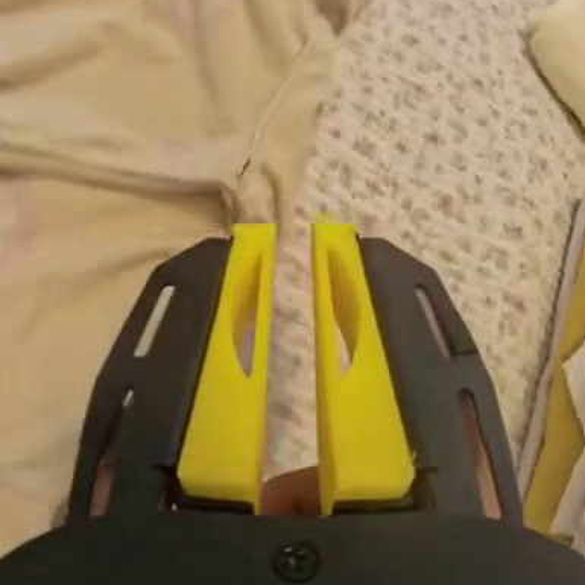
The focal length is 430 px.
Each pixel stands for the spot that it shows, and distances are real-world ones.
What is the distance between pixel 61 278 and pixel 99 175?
0.226ft

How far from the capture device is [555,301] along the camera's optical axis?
0.978 ft

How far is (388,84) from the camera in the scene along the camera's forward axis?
30.5 centimetres

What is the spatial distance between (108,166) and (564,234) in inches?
13.79

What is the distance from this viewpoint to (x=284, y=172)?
274 mm

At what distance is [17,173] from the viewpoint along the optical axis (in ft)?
0.773

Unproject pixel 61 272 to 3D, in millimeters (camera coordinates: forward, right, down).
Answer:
(234, -138, -9)

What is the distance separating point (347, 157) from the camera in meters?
0.285

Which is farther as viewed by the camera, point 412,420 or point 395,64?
point 395,64

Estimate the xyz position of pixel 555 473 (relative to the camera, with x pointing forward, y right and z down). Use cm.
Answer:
(23.3, 16.7, 12.1)

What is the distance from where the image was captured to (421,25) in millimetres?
327

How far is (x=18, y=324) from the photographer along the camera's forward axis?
0.735ft

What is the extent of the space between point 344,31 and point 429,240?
0.191 m

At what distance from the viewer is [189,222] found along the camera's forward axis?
0.843ft

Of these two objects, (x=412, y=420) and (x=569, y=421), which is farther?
(x=569, y=421)

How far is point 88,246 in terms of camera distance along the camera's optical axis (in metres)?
0.240

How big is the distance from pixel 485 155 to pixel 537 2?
0.922 feet

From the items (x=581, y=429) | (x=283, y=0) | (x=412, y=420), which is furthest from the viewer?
(x=283, y=0)

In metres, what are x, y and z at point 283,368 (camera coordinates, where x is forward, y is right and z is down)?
(0.259, -0.006, 0.046)

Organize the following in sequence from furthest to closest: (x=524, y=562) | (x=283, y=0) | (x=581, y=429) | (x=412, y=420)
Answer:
(x=283, y=0), (x=581, y=429), (x=412, y=420), (x=524, y=562)

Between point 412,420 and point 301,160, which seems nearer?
point 412,420

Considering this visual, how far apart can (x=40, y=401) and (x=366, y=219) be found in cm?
23.6
